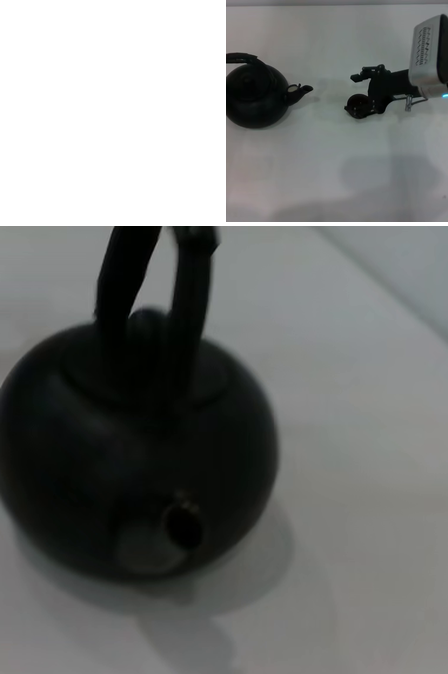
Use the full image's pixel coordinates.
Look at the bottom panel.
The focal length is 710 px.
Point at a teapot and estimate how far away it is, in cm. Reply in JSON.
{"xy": [130, 464], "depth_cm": 26.6}
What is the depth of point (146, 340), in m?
0.284
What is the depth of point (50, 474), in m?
0.278
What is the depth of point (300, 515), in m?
0.368
